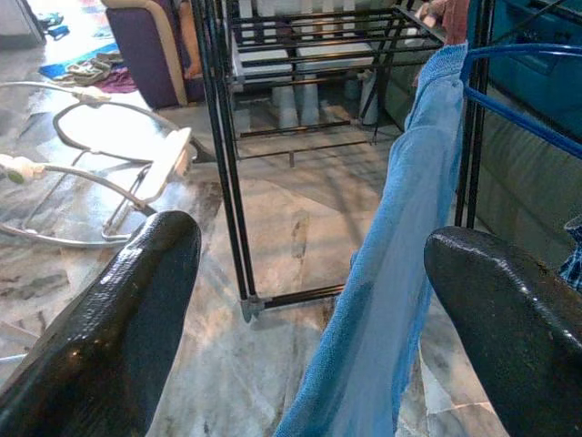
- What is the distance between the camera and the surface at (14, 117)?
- The distance between the lens and the surface at (14, 117) is 136.2cm.
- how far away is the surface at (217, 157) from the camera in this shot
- From where the picture was taken, the surface at (217, 157) is about 70.1cm away.
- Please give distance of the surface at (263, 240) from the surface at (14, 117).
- The Euclidean distance from the surface at (263, 240) to the surface at (14, 117) measures 111.6cm.
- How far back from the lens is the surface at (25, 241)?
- The depth of the surface at (25, 241) is 99.3cm.
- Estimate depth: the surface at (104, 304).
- From where the picture was taken, the surface at (104, 304) is about 6.1cm away.
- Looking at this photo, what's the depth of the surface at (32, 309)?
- From the viewpoint of this photo, the surface at (32, 309) is 85.6cm away.
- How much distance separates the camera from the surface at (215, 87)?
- The distance from the camera to the surface at (215, 87) comes out to 64.2cm.
